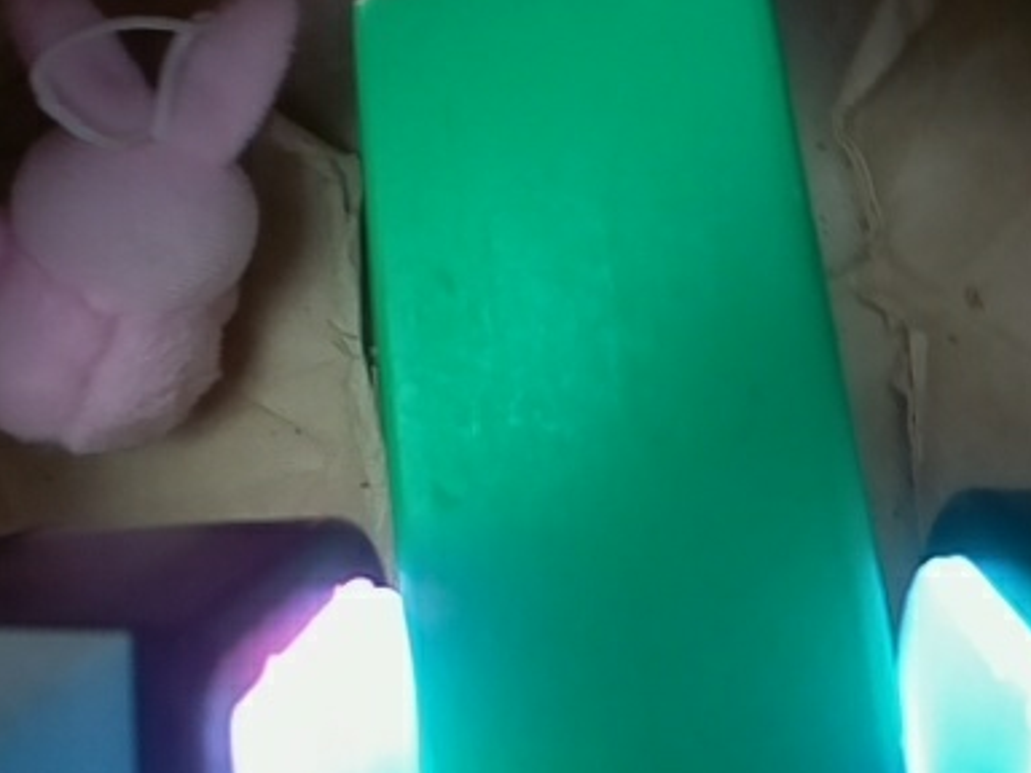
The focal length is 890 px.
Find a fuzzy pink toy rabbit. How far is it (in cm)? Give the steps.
Pixel: (111, 242)
Edge pixels: (12, 187), (257, 233)
Size in pixels = √((257 − 12)² + (233 − 187)²) = 249 px
True size ≈ 3.8 cm
Distance = focal length × true size ÷ size in pixels = 890 × 3.8 ÷ 249 = 13.6 cm
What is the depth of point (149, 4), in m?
0.13
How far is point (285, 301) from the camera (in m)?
0.18
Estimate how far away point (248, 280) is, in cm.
17.6
